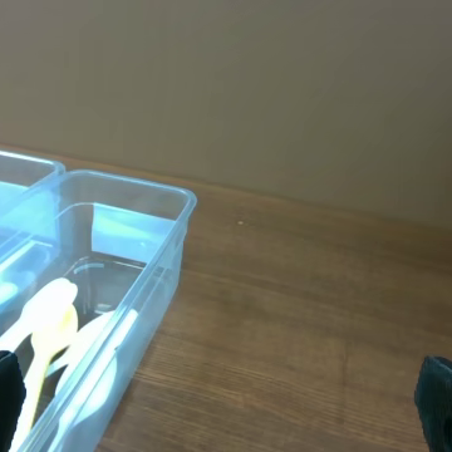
Operator: Tell me how far the end effector's fingertips are from the yellow spoon at (52, 338). Say it as you would aloud.
Robot: two hundred sixty-four millimetres
